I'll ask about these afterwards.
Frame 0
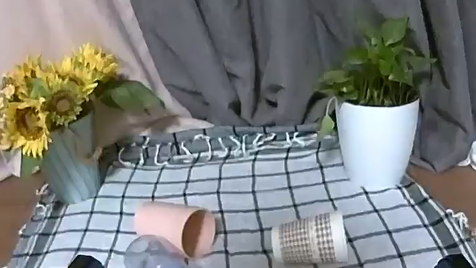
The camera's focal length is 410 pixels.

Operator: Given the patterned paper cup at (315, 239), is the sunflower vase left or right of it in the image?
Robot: Left
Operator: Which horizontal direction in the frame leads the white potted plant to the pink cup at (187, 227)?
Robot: Left
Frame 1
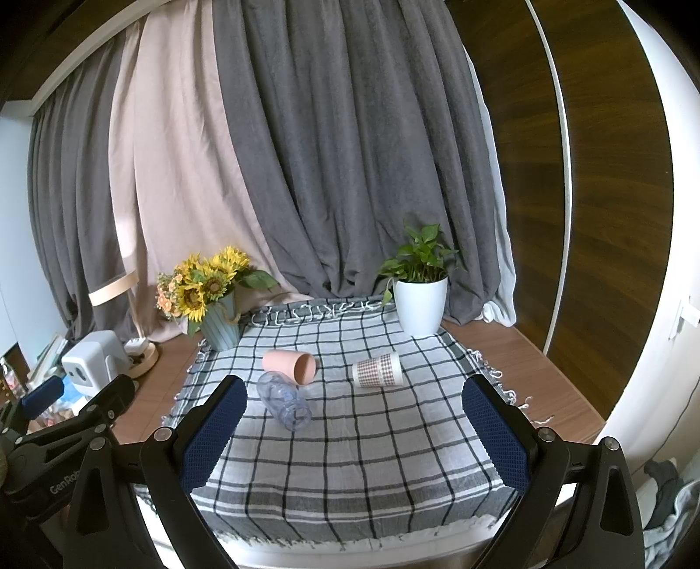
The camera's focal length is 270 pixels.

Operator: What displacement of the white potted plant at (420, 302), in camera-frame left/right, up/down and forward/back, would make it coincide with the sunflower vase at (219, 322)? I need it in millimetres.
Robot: Left by 518 mm / down by 53 mm / forward by 32 mm
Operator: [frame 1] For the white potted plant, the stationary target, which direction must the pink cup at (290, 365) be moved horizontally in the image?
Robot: Right
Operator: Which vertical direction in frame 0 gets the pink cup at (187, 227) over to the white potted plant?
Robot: Up
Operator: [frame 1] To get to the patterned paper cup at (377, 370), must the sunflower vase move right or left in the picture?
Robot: Right
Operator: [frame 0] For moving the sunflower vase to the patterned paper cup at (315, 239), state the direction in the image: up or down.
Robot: Down
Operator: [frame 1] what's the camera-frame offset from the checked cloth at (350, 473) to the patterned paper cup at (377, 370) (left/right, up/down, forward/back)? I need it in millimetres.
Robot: Right by 50 mm / up by 130 mm / forward by 151 mm
